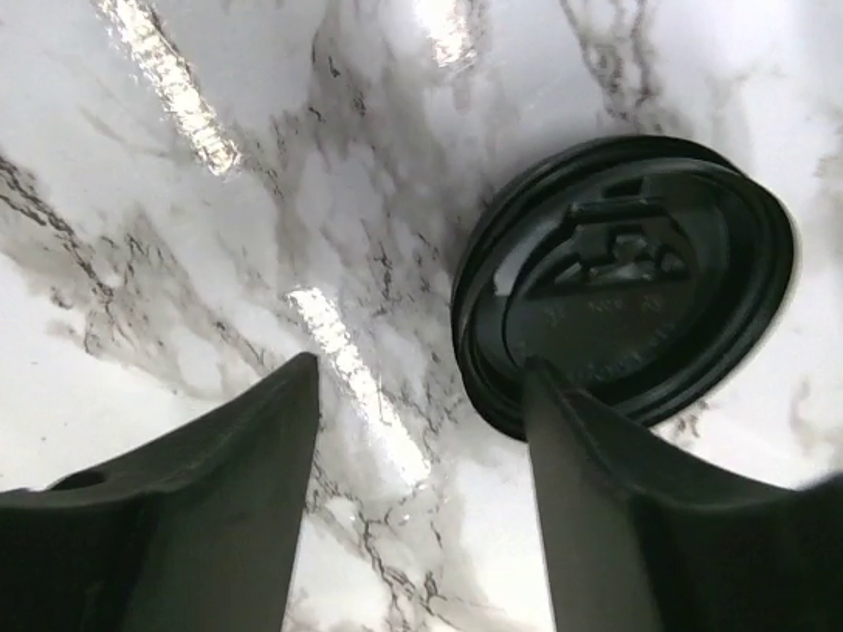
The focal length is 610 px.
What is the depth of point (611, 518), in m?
0.073
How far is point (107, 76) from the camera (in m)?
0.145
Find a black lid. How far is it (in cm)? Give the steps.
Location: (631, 262)
Edge pixels: (453, 299), (791, 266)
Span in the image = √((791 − 453)² + (299 − 266)²) = 340 px
True span ≈ 9.0 cm
Distance = focal length × true span ÷ span in the image = 610 × 9.0 ÷ 340 = 16.1 cm
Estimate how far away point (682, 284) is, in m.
0.169
